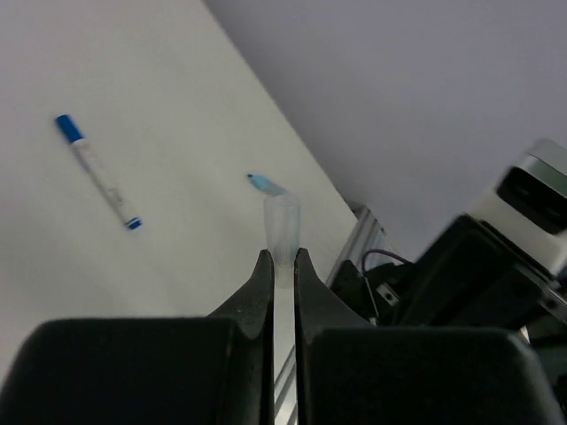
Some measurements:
The estimated depth of the spot at pixel (49, 16) from the camera is 42.5cm.
Relative to the camera, the spot at pixel (30, 193) sits at a depth of 33.1cm.
The depth of the spot at pixel (341, 55) is 69.1cm.
Comparing the spot at pixel (98, 127) and the spot at pixel (213, 328), the smaller distance from the camera belongs to the spot at pixel (213, 328).
From where the picture was taken, the spot at pixel (495, 88) is about 61.0cm away.
The distance between the lens and the spot at pixel (202, 67) is 60.2cm.
